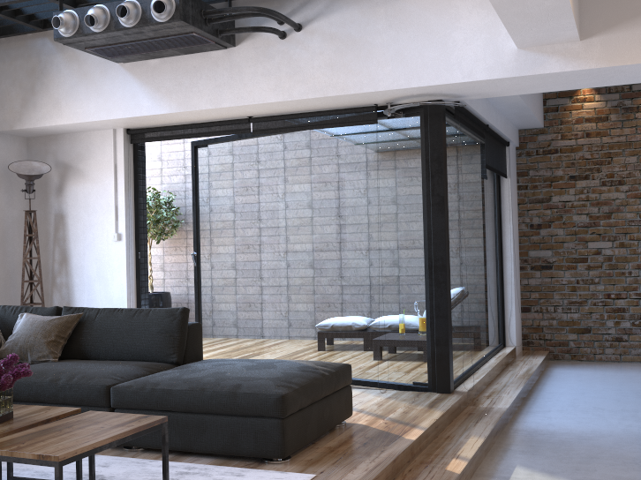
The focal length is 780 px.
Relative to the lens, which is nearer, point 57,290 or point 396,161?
point 396,161

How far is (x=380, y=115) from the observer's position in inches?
228

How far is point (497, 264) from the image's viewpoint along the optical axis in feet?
25.5

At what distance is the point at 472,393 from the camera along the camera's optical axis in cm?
570

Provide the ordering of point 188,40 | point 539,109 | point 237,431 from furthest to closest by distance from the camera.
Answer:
point 539,109, point 188,40, point 237,431

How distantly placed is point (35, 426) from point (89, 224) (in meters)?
3.45

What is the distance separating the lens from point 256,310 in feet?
21.7

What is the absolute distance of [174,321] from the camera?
190 inches

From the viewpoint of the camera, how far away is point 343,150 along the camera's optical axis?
19.8ft

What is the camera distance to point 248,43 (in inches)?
215

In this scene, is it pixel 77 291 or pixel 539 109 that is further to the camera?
pixel 539 109

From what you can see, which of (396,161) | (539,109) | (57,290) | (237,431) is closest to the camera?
(237,431)

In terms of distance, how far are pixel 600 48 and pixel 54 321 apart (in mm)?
3755

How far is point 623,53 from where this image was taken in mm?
4564

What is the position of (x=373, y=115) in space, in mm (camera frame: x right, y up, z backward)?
(376, 896, -5611)

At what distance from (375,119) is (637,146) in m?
3.58

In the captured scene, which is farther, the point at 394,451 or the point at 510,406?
the point at 510,406

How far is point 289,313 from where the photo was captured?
6.38m

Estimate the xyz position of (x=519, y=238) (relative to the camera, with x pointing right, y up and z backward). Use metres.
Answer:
(2.10, 0.01, -8.29)

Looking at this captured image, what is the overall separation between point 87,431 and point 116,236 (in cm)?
348

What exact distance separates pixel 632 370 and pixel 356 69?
14.0ft

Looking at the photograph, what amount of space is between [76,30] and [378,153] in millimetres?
2207

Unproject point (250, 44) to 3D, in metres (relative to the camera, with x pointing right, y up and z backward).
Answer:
(-0.49, 1.37, -5.45)
